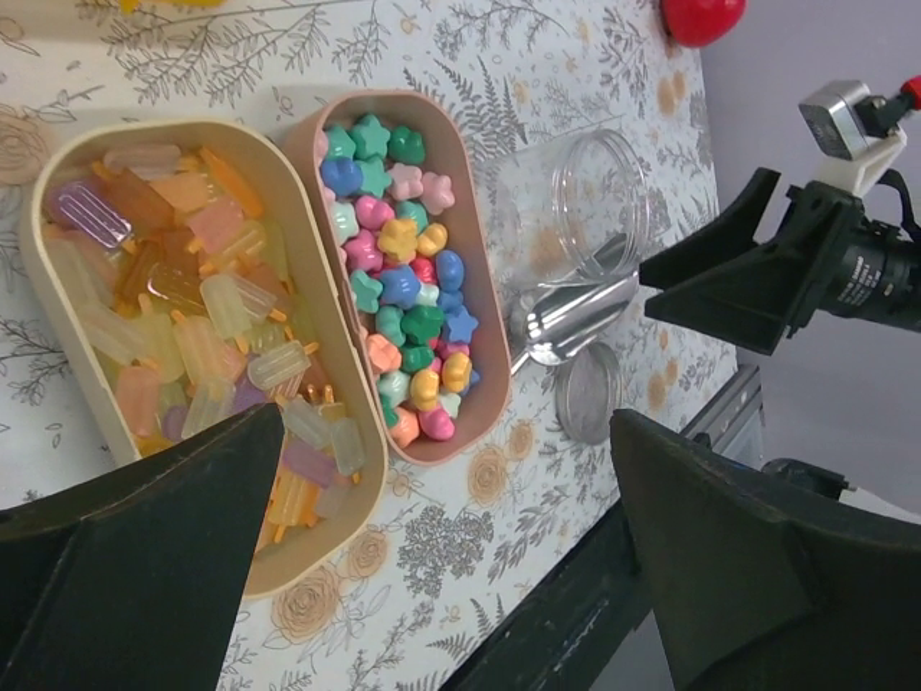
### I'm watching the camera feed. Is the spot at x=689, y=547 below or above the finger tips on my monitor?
below

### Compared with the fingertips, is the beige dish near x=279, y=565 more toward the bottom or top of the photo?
bottom

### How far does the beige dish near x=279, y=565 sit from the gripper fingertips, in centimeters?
14.2 centimeters

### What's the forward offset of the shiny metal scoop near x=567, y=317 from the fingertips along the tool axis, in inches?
8.9 inches

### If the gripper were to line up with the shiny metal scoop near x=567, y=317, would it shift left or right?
right

